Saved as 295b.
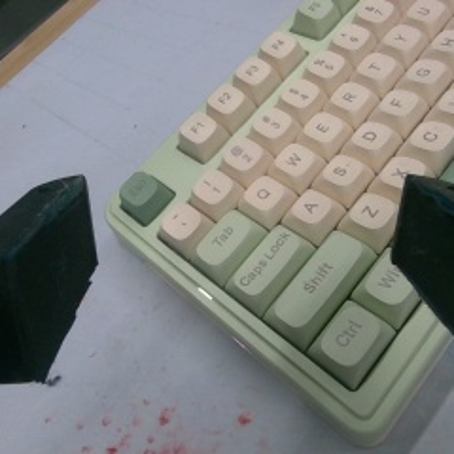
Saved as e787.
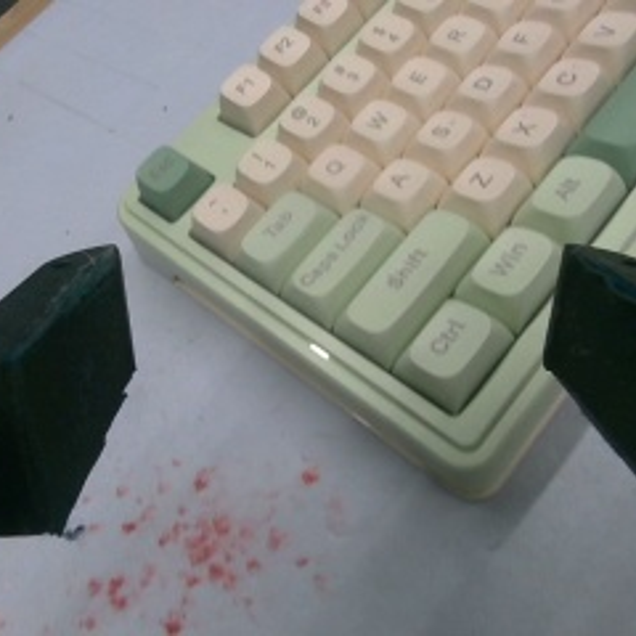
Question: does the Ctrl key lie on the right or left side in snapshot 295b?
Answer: right

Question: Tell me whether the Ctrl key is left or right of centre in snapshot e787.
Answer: right

